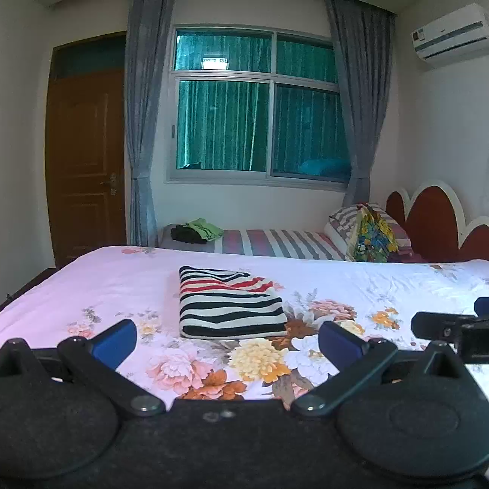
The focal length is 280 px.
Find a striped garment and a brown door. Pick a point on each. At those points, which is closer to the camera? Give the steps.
Striped garment: at (228, 305), depth ≈ 56.4 cm
Brown door: at (85, 158), depth ≈ 199.1 cm
Comparison: 56.4 < 199.1
Closer: striped garment
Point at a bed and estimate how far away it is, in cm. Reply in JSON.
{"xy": [93, 275], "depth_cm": 73.8}
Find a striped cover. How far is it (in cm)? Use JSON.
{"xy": [274, 243], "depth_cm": 198.6}
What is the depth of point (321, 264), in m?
0.92
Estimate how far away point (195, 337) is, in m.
0.53
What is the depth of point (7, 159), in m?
1.56
